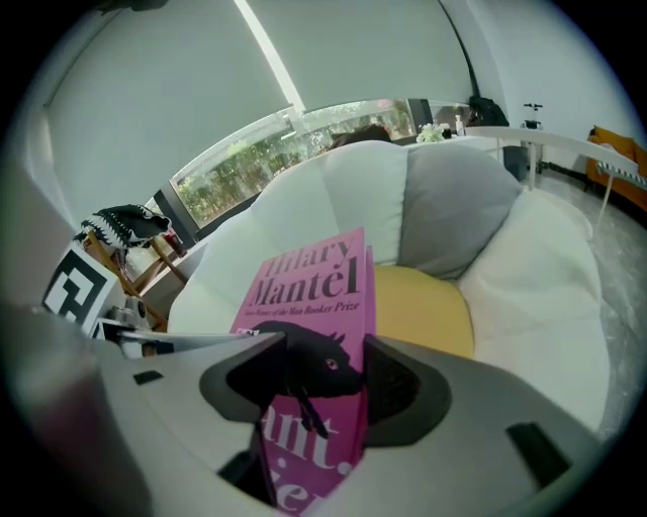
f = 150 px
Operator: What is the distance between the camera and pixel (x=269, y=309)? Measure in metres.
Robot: 0.122 metres from the camera.
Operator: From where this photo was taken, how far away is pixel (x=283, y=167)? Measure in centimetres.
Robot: Pixel (x=283, y=167) sits about 76.7 centimetres away.
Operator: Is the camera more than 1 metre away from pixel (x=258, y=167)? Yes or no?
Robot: no
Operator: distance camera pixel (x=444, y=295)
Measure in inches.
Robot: It's 8.9 inches away.
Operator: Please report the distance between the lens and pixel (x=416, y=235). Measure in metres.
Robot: I'd estimate 0.295 metres.
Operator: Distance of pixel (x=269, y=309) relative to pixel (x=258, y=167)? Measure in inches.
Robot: The distance is about 35.2 inches.
